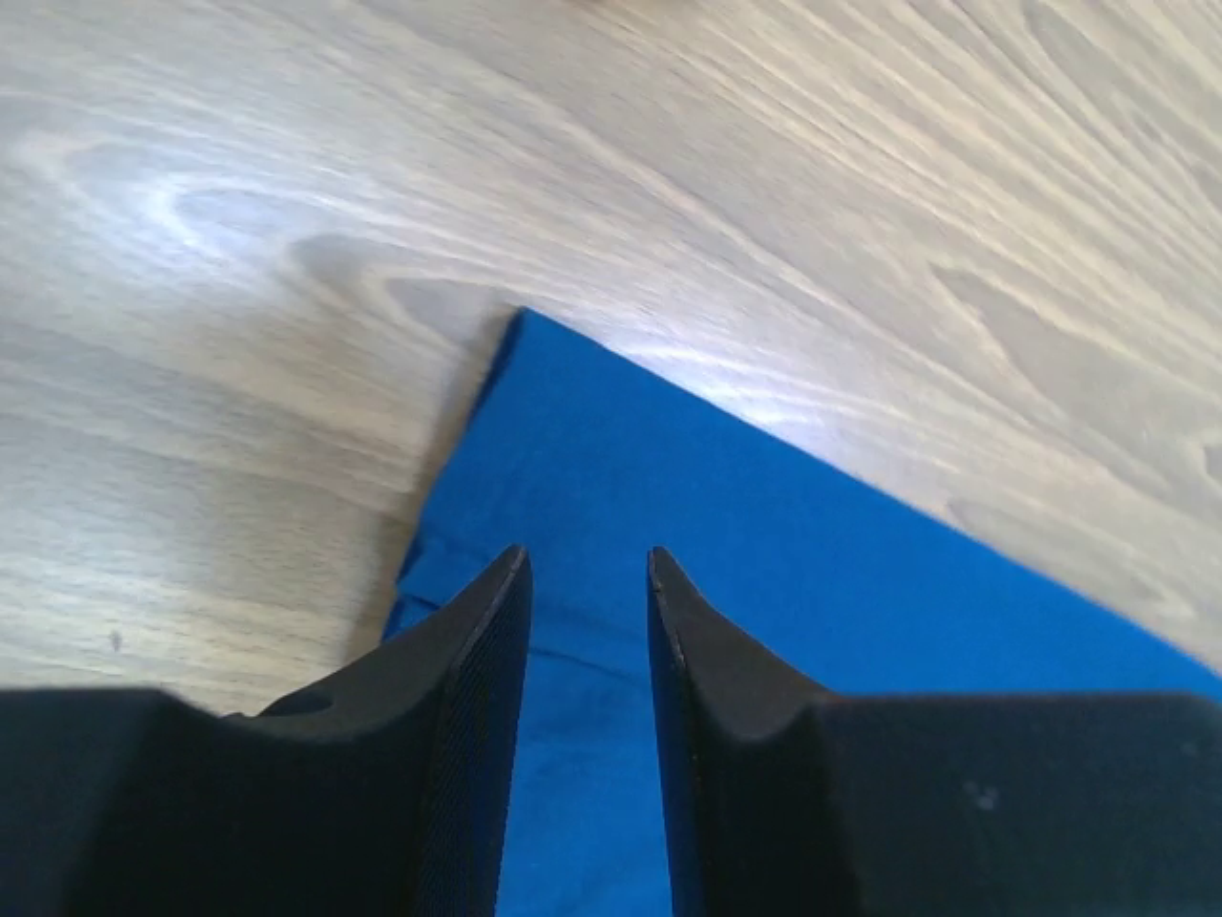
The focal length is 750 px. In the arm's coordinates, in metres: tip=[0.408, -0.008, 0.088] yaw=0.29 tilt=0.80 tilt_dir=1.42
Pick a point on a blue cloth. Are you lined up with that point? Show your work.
Blue cloth: at (587, 463)
Spot straight below the gripper: (497, 497)
Error right in the picture ≈ 0.027 m
Error up in the picture ≈ 0.009 m
Picture right, in the arm's axes = (cos(yaw), sin(yaw)) = (cos(0.29), sin(0.29)) = (0.958, 0.286)
Picture up, in the arm's axes = (-sin(yaw), cos(yaw)) = (-0.286, 0.958)
Move = error right × picture right + error up × picture up = 0.027 × (0.958, 0.286) + 0.009 × (-0.286, 0.958) = (0.023, 0.016) m
Target = tip + move = (0.408, -0.008) + (0.023, 0.016) = (0.431, 0.008) m
Distance to move = √(0.023² + 0.016²) = 0.028 m
Lined up (within 0.02 m)? 0.028 ≥ 0.02, so no
